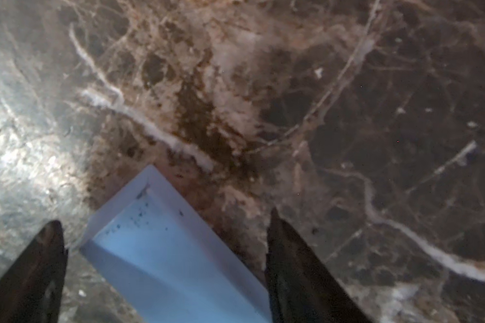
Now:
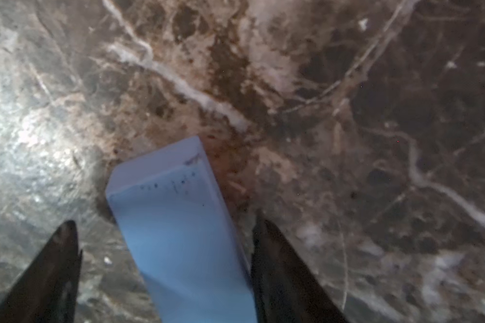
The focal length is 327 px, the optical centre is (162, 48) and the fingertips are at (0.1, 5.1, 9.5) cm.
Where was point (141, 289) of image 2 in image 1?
[115, 321]
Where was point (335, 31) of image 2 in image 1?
[293, 79]
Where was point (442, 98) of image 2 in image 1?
[394, 141]
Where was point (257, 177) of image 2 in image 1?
[223, 214]
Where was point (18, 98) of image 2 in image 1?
out of view
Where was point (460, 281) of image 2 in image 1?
[416, 311]
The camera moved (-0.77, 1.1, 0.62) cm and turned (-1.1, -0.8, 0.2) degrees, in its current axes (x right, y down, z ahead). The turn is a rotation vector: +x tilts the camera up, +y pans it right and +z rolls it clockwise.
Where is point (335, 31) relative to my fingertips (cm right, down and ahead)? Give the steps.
Same point in image 1: (293, 79)
Lens distortion: small, but non-square pixels can throw off triangulation
Estimated depth ≈ 9.2 cm
Right of the camera = (x − centre x) × depth ÷ focal length = (335 − 162) × 9.2 ÷ 327 = 4.9 cm
Down from the camera = (y − centre y) × depth ÷ focal length = (31 − 48) × 9.2 ÷ 327 = -0.5 cm
Offset = (right, down, depth) − fingertips = (4.9, -0.5, 9.2) − (0.1, 5.1, 9.5) = (4.8, -5.6, -0.3) cm
Between the fingers? no
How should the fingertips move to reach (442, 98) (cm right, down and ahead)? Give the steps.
Same point in image 1: (394, 141)
Lens distortion: small
With the camera's turn undone = (394, 141) rotated by (1.1, 0.8, -0.2) degrees = (400, 134)
Disparity in x = 400 − 442 = -42 px
Pixels from centre = 400 − 162 = 238 px
Depth = (focal length × move right − pixels from centre × move ahead) ÷ disparity = (327 × (-0.77) − 238 × 0.62) ÷ (-42) = (-251.79 − 147.56) ÷ (-42) = -399.35 ÷ (-42) = 9.5 cm
Right of the camera ≈ 8.2 cm
Down from the camera ≈ 1.3 cm
Offset = (right, down, depth) − fingertips = (8.2, 1.3, 9.5) − (0.1, 5.1, 9.5) = (8.1, -3.8, 0.0) cm
Between the fingers? no
